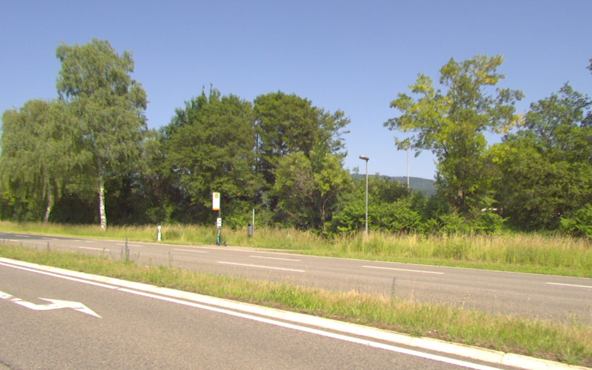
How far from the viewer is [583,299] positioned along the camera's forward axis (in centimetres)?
950

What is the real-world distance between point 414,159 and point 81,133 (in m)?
29.7

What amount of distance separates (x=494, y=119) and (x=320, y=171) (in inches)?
512

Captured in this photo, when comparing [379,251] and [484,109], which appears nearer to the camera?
[379,251]

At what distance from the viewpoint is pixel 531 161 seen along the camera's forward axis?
98.0 feet

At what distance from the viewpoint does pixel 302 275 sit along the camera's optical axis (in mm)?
13496

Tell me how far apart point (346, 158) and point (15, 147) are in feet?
117

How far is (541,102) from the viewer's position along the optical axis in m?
29.6

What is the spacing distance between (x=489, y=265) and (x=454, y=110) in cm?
1873

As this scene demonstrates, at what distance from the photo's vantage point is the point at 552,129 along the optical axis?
1130 inches

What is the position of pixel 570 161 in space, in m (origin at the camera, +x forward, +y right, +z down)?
(28.18, 16.69, -1.39)

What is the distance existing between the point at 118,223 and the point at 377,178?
37211 mm

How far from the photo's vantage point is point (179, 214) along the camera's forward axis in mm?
52228

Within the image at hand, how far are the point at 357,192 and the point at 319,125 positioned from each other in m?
6.93

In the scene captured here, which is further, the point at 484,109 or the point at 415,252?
the point at 484,109

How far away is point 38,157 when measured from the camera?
5140 centimetres

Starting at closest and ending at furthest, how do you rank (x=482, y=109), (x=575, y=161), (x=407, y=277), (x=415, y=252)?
(x=407, y=277) < (x=415, y=252) < (x=575, y=161) < (x=482, y=109)

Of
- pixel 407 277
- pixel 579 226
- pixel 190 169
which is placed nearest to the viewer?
pixel 407 277

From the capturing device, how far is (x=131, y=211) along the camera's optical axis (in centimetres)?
5929

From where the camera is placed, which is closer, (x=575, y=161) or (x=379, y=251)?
(x=379, y=251)

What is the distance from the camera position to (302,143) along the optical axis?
45357 millimetres

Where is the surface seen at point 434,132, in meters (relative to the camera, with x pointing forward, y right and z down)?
(37.05, 10.93, -4.03)

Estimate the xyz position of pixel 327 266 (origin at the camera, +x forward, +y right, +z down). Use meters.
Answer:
(17.40, 1.17, 2.97)
